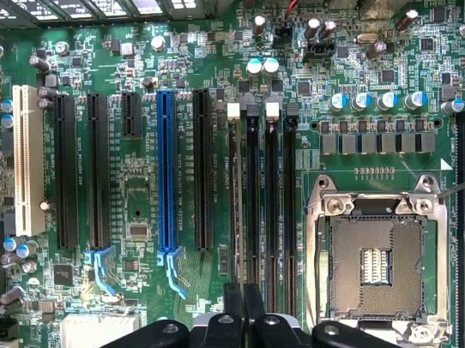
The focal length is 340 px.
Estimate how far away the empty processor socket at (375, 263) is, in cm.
19.2
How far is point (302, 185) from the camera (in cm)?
19.2
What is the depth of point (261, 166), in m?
0.192
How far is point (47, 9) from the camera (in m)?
0.183
